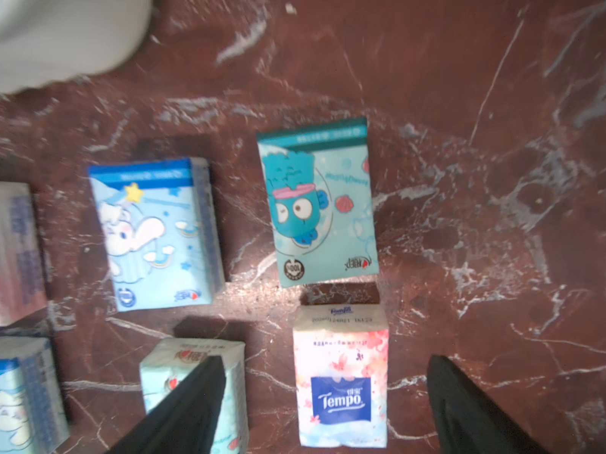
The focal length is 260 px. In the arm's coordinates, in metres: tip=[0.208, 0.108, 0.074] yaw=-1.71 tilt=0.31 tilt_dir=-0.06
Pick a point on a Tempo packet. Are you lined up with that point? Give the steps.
Tempo packet: pixel (341, 392)
Going straight down, the gripper lands at: (329, 290)
Error right in the image ≈ 0.007 m
Error up in the image ≈ -0.044 m
Image right, in the arm's axes = (cos(yaw), sin(yaw)) = (cos(-1.71), sin(-1.71)) = (-0.139, -0.990)
Image up, in the arm's axes = (-sin(yaw), cos(yaw)) = (0.990, -0.139)
Move = error right × image right + error up × image up = 0.007 × (-0.139, -0.990) + (-0.044) × (0.990, -0.139) = (-0.045, -0.001) m
New position = tip + move = (0.208, 0.108) + (-0.045, -0.001) = (0.163, 0.107) m
Distance to move = √((-0.045)² + (-0.001)²) = 0.045 m
Lined up (within 0.02 m)? 0.045 ≥ 0.02, so no
